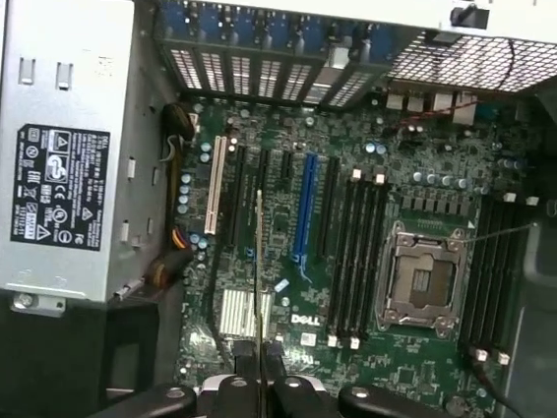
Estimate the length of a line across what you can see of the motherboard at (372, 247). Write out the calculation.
Physical size ≈ 31.9 cm
Edge pixels: (175, 222), (519, 267)
Size in the image = √((519 − 175)² + (267 − 222)²) = 347 px
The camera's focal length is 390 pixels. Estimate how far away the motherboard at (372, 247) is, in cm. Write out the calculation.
Depth = focal length × physical size / size in the image = 390 × 31.9 / 347 = 35.9 cm
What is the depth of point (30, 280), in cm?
21.3
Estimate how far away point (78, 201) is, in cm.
21.0
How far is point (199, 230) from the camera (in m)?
0.351
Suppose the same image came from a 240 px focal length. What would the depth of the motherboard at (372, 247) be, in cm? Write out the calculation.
Depth = focal length × physical size / size in the image = 240 × 31.9 / 347 = 22.1 cm
